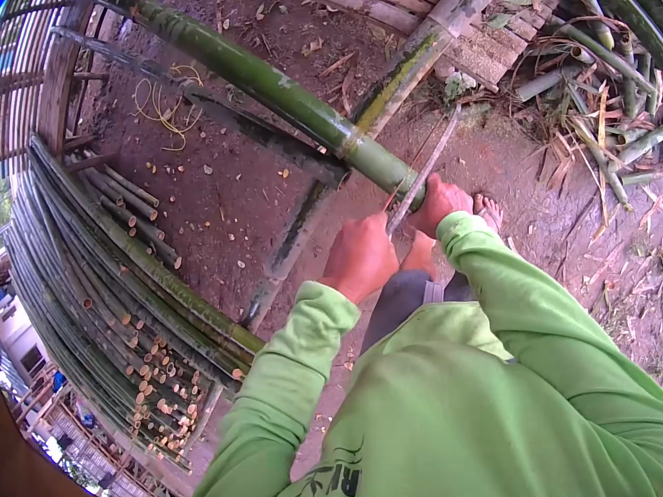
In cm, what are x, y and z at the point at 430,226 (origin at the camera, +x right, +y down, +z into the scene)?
(15.3, -3.5, 45.9)

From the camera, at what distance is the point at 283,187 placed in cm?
125.2

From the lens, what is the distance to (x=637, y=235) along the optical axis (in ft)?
2.608

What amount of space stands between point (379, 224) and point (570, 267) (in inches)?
43.84

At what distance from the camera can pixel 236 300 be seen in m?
1.559

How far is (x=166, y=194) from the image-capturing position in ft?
4.965

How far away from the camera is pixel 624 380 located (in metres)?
0.137

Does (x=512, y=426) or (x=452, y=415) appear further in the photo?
(x=452, y=415)

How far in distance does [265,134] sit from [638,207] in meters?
1.371

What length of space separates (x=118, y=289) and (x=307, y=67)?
111.2 cm

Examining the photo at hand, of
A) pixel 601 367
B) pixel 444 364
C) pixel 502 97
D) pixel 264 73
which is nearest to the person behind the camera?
pixel 601 367

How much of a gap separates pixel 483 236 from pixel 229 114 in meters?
0.504

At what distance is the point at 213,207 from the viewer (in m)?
1.415

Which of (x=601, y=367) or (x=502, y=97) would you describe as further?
(x=502, y=97)

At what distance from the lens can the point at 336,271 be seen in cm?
34.3

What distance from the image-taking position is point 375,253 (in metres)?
0.341

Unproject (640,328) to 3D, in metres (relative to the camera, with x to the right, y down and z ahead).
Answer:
(1.542, 0.413, 0.903)

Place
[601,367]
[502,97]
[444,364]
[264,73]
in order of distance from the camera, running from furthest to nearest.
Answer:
[502,97]
[264,73]
[444,364]
[601,367]

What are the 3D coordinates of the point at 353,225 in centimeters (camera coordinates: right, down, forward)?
(2.4, -2.7, 34.8)

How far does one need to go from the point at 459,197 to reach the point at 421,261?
1.676ft

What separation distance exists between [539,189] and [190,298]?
1.226 metres

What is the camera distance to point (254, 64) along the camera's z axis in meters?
0.415

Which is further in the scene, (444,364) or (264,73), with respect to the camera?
(264,73)
